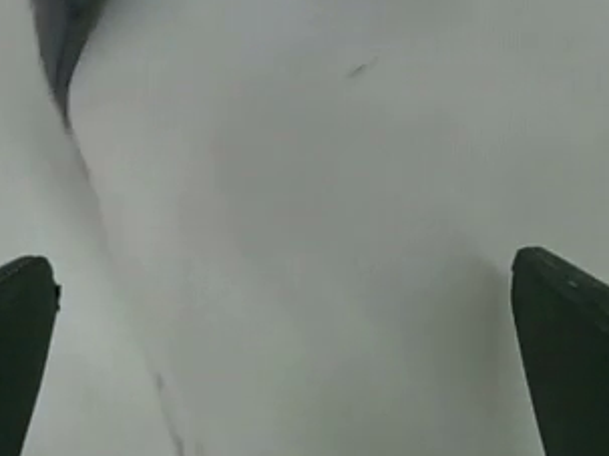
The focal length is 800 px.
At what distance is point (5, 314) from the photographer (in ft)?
0.41

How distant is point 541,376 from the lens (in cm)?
13.4

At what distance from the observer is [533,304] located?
0.453ft

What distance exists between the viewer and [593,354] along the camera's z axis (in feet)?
0.36

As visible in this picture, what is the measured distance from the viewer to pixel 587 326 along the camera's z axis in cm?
11.0
